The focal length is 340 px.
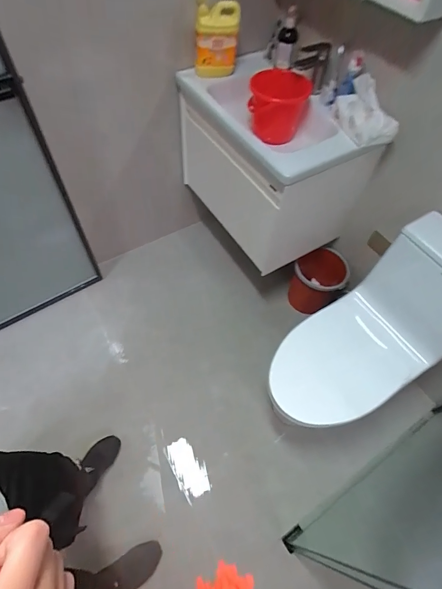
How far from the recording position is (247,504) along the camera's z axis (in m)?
1.289

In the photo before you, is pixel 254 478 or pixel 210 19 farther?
pixel 254 478

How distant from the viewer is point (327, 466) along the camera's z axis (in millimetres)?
1398

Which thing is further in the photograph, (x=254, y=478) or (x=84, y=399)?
(x=84, y=399)

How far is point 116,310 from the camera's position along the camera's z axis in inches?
69.27

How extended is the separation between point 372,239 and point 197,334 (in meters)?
0.946

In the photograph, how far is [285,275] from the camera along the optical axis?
1.711 metres

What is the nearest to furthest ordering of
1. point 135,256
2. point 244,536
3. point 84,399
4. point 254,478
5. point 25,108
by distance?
point 25,108 → point 244,536 → point 254,478 → point 84,399 → point 135,256

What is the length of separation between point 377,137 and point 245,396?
1.146 m

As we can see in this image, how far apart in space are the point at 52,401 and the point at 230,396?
85.0cm

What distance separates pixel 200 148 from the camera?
1405 mm

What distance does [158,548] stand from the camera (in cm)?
119.0

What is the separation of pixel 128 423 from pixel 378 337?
46.34 inches

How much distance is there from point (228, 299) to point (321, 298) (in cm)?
48.9

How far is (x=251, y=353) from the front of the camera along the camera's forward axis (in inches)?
65.32

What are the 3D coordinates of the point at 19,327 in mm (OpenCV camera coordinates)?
(-983, 159, 1642)

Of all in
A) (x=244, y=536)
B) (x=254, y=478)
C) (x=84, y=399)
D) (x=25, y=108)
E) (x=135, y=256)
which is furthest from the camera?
(x=135, y=256)

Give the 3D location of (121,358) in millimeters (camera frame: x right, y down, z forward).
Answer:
(-501, 322, 1696)

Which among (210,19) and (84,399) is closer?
(210,19)

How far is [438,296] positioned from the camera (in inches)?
42.96

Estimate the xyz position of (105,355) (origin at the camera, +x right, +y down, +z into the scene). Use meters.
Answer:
(-0.583, 0.307, 1.705)

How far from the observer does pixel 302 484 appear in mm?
1347

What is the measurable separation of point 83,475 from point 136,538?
0.294 m
